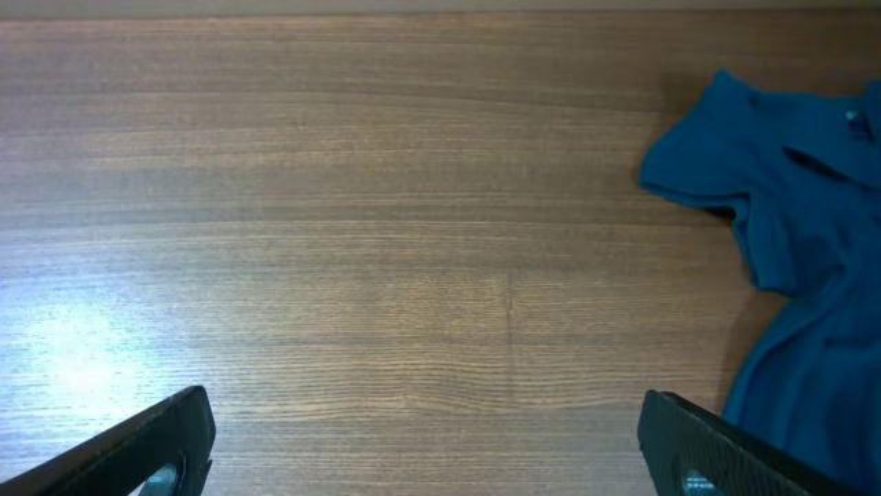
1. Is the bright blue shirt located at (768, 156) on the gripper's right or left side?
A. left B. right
B. right
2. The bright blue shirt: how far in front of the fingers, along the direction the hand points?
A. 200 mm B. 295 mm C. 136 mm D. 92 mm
B. 295 mm
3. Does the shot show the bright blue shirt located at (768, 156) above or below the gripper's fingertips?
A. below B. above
B. above
